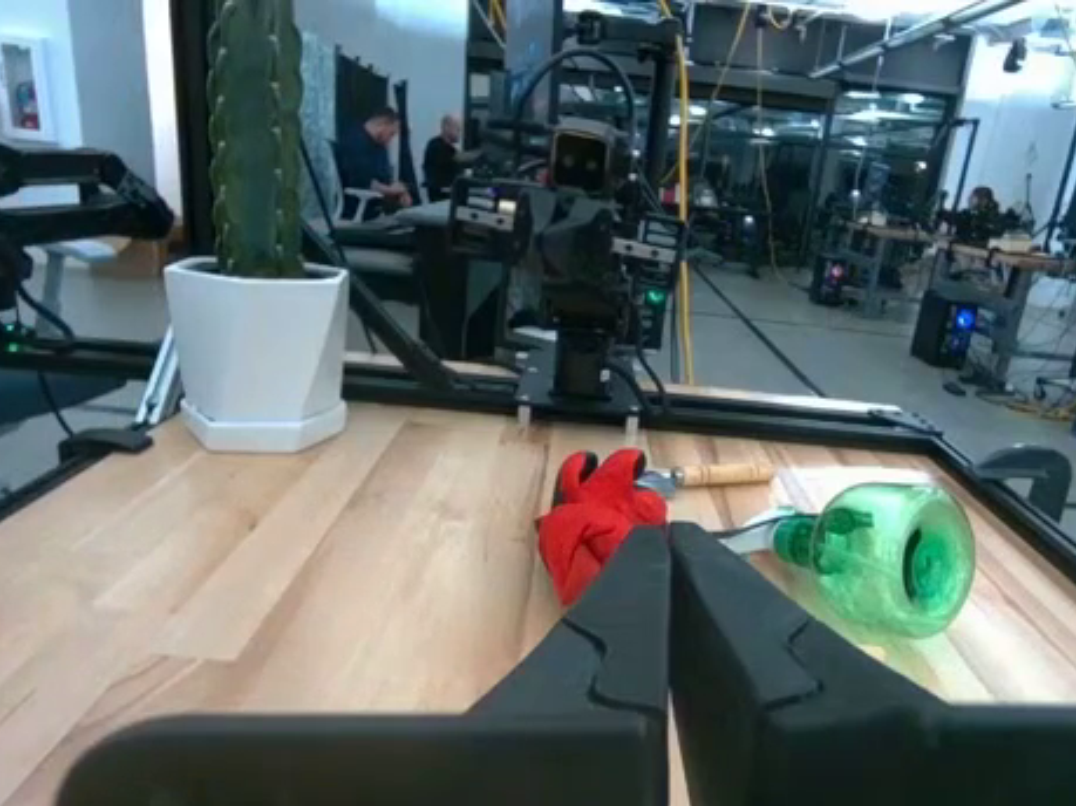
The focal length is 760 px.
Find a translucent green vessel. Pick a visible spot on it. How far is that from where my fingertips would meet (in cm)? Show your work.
Where the fingertips would meet: at (667, 556), depth ≈ 10.9 cm
Translucent green vessel: at (884, 547), depth ≈ 42.1 cm
Forward = object depth − fingertip depth = 42.1 − 10.9 = 31.2 cm
Right of the fingertips ≈ 15.1 cm
Down from the fingertips ≈ 4.8 cm
Straight-line distance = √(forward² + right² + down²) = √(31.2² + 15.1² + 4.8²) = 35.0 cm
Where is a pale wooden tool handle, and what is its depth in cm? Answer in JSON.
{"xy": [748, 472], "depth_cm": 66.4}
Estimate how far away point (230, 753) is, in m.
0.034
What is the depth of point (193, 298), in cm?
57.2
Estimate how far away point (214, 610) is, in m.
0.407
